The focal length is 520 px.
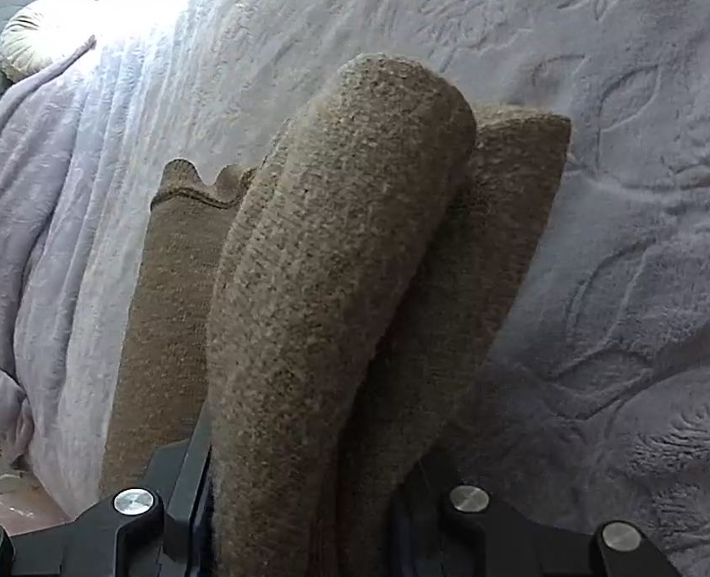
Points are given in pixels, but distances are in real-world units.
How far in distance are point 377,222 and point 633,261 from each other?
86 millimetres

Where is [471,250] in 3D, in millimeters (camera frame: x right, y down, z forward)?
(17, -6, 76)

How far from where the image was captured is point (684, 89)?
11.6 centimetres

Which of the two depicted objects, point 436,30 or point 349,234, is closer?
point 349,234

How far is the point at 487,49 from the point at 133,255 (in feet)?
1.669

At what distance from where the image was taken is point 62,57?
40.87 inches

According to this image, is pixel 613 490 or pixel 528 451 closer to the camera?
pixel 613 490

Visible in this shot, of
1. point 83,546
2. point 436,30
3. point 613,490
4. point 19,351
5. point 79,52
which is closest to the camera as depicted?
point 83,546

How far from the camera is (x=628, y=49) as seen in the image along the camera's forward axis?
13.3 cm

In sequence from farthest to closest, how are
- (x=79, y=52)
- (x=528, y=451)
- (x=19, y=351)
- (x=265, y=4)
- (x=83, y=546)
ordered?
(x=79, y=52), (x=19, y=351), (x=265, y=4), (x=528, y=451), (x=83, y=546)

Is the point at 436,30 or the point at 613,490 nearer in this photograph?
the point at 613,490

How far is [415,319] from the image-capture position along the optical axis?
7.8 cm

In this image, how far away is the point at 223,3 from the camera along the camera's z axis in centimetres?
55.3

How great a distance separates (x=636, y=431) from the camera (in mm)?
105

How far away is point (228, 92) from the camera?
444 mm

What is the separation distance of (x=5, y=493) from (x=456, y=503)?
4.070 feet

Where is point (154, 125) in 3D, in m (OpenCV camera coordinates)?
(-0.293, -0.241, 0.700)

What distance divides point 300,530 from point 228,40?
52.8cm

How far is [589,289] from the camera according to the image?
12.7 cm

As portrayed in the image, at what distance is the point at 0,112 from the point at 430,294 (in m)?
1.195

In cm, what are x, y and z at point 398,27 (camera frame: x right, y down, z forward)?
(2.4, -13.0, 23.7)

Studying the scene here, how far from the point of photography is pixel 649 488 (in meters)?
0.098
